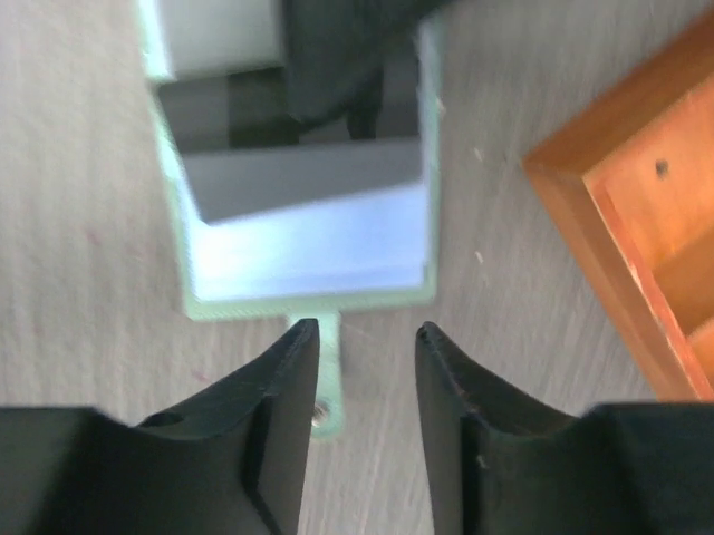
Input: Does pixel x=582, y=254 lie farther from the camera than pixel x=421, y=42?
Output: yes
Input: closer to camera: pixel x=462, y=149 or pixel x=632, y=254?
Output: pixel x=632, y=254
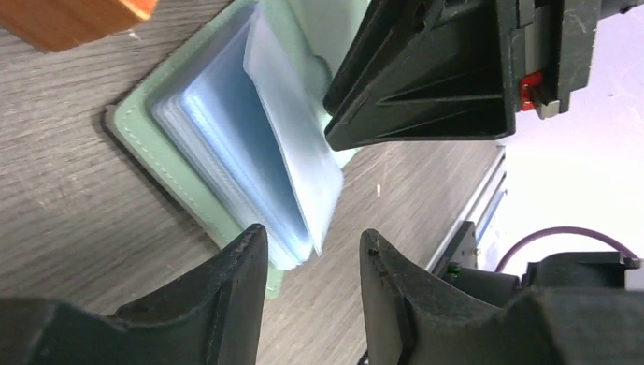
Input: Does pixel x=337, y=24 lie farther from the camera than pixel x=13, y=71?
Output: yes
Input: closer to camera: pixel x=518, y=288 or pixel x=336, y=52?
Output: pixel x=336, y=52
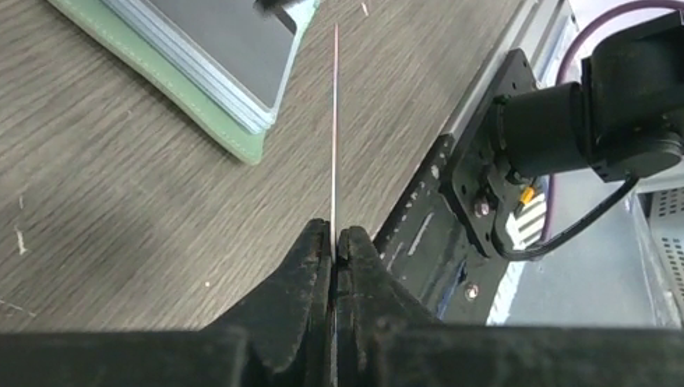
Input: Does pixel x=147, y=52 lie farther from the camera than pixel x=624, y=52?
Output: no
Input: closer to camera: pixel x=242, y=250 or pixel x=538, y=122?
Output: pixel x=242, y=250
